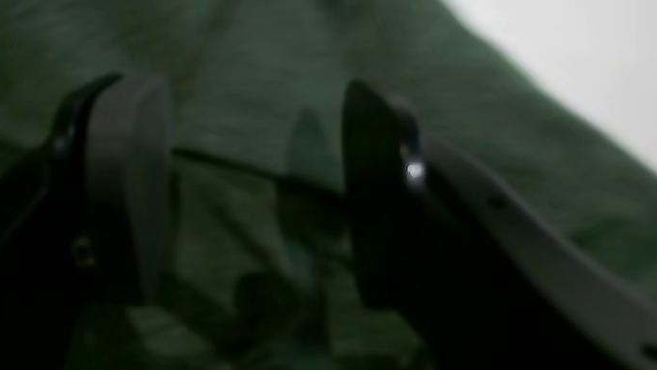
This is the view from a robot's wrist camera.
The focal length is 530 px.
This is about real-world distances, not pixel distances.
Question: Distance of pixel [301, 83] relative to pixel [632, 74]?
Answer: 11.1 cm

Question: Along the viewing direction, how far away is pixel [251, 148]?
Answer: 16.4 cm

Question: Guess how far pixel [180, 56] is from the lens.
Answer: 15.9 cm

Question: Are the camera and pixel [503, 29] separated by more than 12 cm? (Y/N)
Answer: Y

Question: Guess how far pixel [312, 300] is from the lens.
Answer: 17.2 cm

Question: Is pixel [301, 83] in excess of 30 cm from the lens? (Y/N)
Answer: N

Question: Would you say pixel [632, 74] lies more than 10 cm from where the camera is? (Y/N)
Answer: Y

